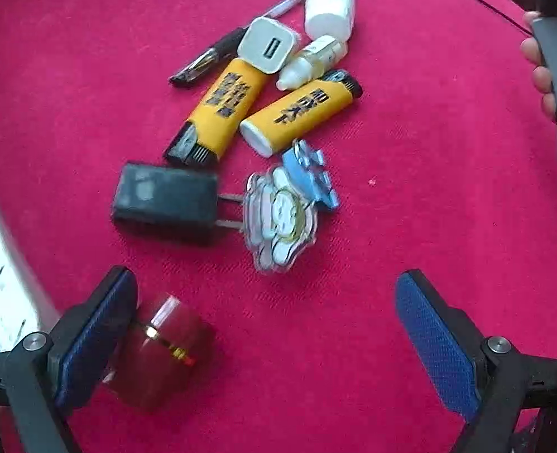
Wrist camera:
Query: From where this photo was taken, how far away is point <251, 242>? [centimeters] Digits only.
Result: 13.7
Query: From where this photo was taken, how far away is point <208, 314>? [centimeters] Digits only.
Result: 13.8
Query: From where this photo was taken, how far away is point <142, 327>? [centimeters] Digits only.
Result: 10.5
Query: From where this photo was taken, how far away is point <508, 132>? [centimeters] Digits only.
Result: 23.2
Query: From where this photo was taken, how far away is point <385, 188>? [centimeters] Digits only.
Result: 18.1
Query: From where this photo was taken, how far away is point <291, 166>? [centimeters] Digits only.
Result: 15.1
